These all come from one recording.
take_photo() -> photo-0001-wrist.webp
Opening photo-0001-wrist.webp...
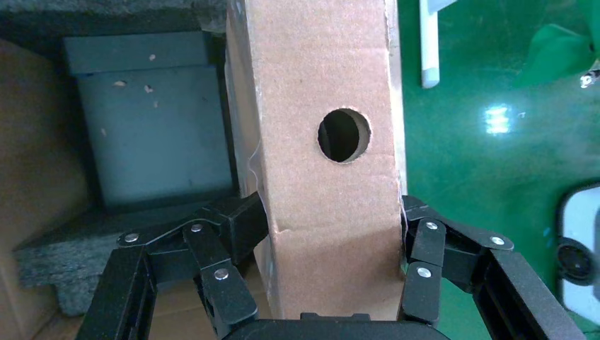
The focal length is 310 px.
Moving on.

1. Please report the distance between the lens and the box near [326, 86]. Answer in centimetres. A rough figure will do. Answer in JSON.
{"answer_cm": 11}
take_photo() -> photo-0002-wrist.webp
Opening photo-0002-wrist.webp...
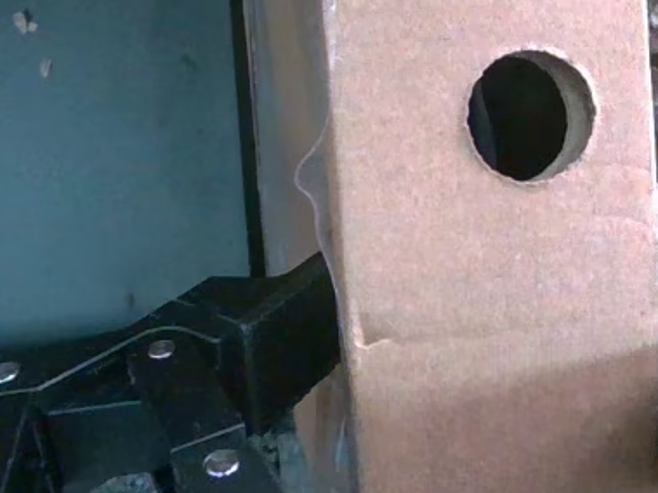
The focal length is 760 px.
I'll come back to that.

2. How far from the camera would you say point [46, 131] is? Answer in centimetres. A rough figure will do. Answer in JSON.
{"answer_cm": 32}
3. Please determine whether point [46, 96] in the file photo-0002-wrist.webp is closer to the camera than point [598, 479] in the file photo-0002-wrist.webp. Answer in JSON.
{"answer": false}
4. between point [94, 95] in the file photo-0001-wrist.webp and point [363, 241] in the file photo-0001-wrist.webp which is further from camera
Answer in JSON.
{"answer": "point [94, 95] in the file photo-0001-wrist.webp"}
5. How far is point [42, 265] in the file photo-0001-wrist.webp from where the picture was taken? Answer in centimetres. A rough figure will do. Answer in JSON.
{"answer_cm": 30}
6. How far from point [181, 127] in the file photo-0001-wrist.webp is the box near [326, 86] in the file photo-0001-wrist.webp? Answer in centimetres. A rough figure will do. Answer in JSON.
{"answer_cm": 31}
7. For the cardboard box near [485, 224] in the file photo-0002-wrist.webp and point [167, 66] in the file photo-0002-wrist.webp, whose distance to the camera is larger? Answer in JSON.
{"answer": "point [167, 66] in the file photo-0002-wrist.webp"}
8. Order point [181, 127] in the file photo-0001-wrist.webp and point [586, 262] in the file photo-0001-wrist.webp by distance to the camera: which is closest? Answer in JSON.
{"answer": "point [181, 127] in the file photo-0001-wrist.webp"}
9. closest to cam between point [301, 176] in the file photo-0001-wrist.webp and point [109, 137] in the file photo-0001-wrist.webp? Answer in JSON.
{"answer": "point [301, 176] in the file photo-0001-wrist.webp"}
